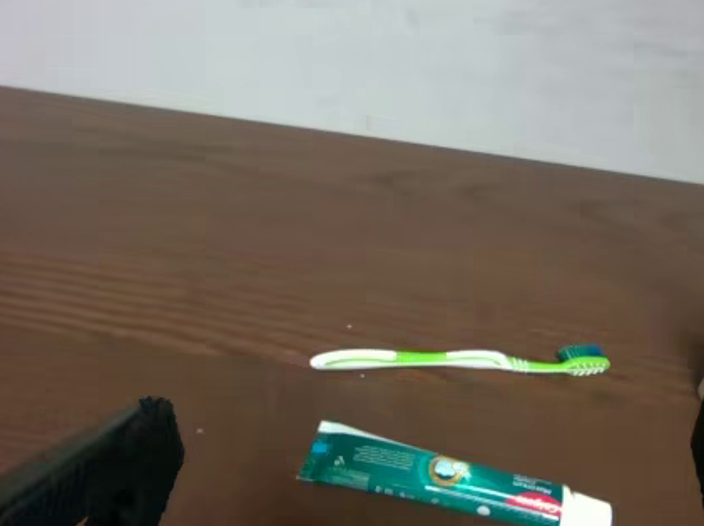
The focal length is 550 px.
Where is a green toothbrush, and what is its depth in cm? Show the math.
Location: (584, 361)
Edges: (311, 360), (607, 360)
Size in the image = 607 - 311 = 296 px
Real size ≈ 18.8 cm
Depth = focal length × real size / size in the image = 550 × 18.8 / 296 = 34.9 cm
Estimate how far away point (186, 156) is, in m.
0.517
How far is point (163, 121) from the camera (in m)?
0.574
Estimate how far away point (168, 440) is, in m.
0.092
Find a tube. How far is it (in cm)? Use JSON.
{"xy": [358, 461], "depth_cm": 26.0}
